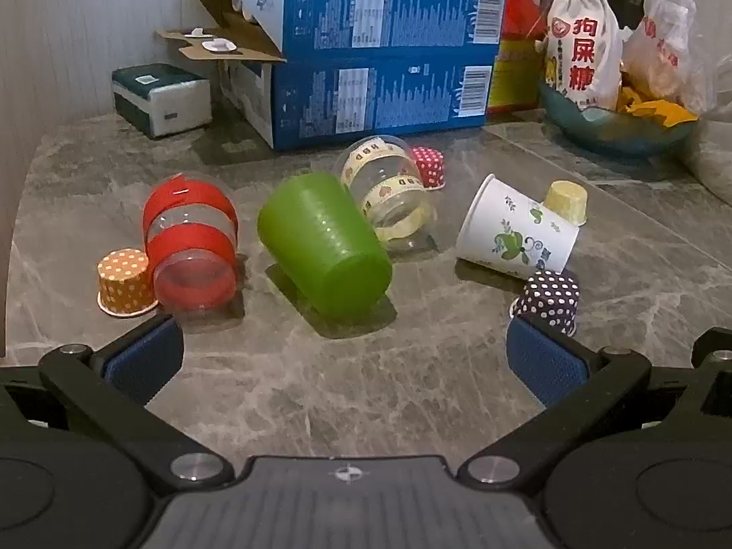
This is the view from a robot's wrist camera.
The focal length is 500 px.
Input: I'd like the real length of the green plastic cup at (311, 225), please. Measure in inches.
Output: 4.0 inches
Input: How far is the green plastic cup at (311, 225) from where the picture was taken, in inches?
Output: 12.4 inches
Input: How much is the width of the green plastic cup at (311, 225), in inches?
Output: 2.4 inches
Input: If you stretched a string from the green plastic cup at (311, 225) straight to the white paper cup at (510, 235), how long would it be, in inches?
Output: 5.5 inches
